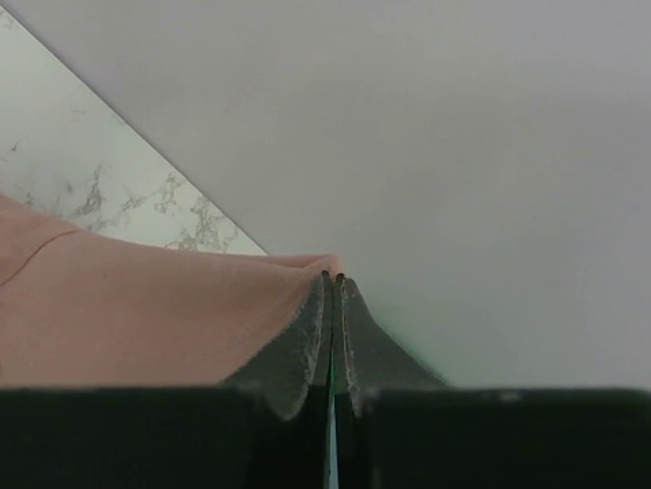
Q: ok so point (56, 324) and point (511, 209), which one is further away from the camera in this shot
A: Point (511, 209).
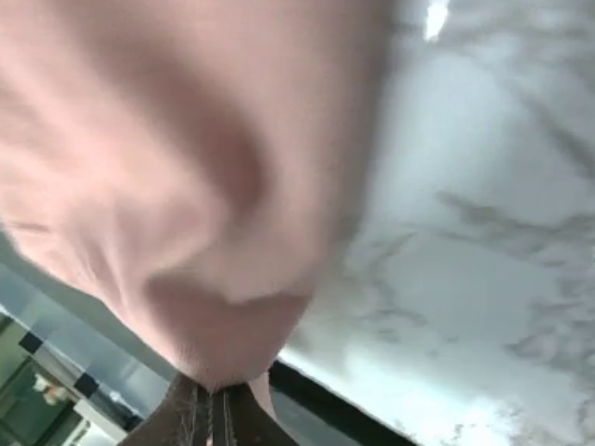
Q: ok so point (125, 224) and point (547, 34), which one is further away from the camera in this shot
A: Point (125, 224).
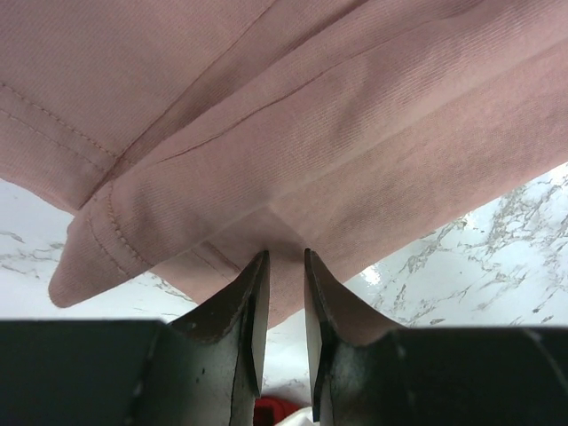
Q: ok so point (123, 159) and point (442, 54), which one is further away from the camera in this shot
A: Point (123, 159).
